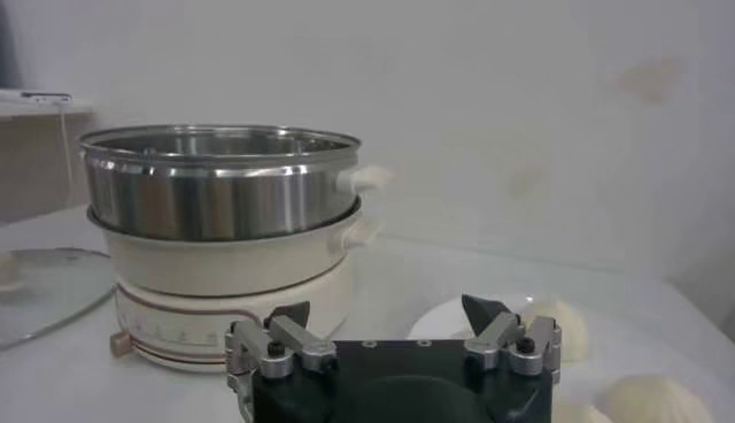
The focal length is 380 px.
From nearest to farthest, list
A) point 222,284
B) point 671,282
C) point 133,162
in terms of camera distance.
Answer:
point 133,162, point 222,284, point 671,282

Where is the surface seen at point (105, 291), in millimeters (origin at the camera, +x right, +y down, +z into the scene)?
(-365, 100, 514)

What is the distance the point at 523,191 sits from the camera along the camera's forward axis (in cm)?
67.2

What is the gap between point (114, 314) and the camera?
0.470 meters

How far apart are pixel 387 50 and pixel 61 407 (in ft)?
2.170

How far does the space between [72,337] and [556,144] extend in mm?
731

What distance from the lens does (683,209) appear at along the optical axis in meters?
0.611

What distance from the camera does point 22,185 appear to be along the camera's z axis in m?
1.014

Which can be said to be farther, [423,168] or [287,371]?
[423,168]

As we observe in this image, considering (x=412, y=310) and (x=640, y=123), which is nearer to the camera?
(x=412, y=310)

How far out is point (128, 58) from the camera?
2.738ft

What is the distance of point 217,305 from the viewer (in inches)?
13.75

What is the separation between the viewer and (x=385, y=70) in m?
0.694

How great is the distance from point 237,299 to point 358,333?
0.169 meters

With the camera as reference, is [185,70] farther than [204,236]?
Yes

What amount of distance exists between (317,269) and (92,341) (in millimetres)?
273

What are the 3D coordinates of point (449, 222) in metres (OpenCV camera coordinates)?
(0.152, 0.008, 0.728)

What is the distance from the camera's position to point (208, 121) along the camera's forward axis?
0.825m

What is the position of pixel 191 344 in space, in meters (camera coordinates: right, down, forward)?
(-0.171, 0.120, 0.359)

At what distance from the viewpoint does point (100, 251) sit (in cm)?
64.2

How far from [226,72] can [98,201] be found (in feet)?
1.746

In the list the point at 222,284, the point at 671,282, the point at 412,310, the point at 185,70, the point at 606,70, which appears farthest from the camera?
the point at 185,70

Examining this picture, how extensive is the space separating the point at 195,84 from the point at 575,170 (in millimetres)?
773
